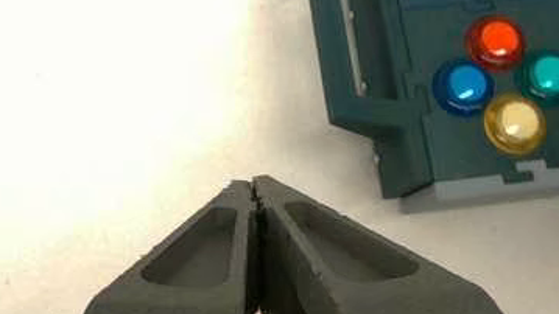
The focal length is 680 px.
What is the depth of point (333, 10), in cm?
39.1
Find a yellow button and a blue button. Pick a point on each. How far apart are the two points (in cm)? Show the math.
Yellow button: at (514, 117), depth ≈ 36.2 cm
Blue button: at (464, 86), depth ≈ 36.7 cm
Offset across the image ≈ 3.0 cm
Depth offset = 36.7 − 36.2 = 0.5 cm
Straight-line distance = √(offset across the image² + depth offset²) = √(3.0² + 0.5²) = 3.0 cm
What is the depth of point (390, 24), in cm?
38.7
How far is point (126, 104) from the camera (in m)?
0.47
